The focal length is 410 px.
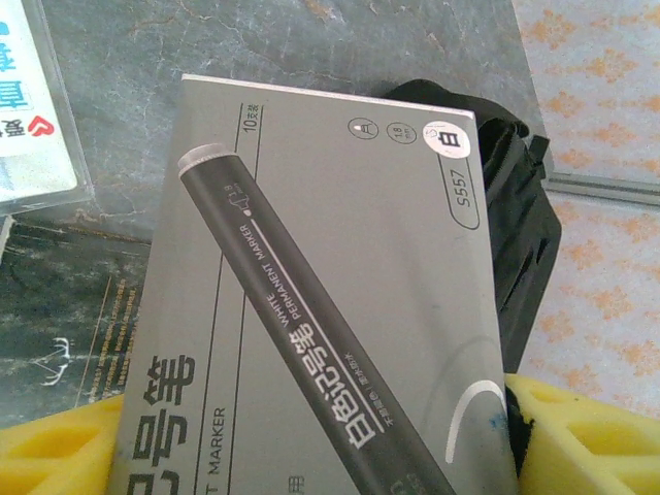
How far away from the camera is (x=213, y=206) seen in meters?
0.088

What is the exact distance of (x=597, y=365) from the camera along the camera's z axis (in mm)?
634

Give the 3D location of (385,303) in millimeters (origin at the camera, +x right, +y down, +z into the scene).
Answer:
(13, 12, 85)

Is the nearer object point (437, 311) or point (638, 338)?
point (437, 311)

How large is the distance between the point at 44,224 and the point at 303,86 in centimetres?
19.8

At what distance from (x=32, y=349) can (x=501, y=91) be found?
0.572 m

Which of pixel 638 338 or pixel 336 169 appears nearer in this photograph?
pixel 336 169

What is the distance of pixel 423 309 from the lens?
0.284ft

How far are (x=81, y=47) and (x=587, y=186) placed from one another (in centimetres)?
81.0

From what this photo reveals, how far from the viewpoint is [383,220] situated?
9.4cm

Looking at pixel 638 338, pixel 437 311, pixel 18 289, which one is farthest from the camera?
pixel 638 338

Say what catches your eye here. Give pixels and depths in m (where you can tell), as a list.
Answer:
- grey box [340,237]: 0.090 m
- clear packet [31,103]

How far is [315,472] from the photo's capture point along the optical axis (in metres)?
0.071

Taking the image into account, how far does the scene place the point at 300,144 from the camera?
10.0 centimetres

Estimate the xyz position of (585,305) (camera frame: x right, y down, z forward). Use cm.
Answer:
(44.1, 9.7, 68.1)

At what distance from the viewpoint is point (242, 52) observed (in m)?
0.267

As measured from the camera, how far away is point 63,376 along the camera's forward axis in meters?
0.225
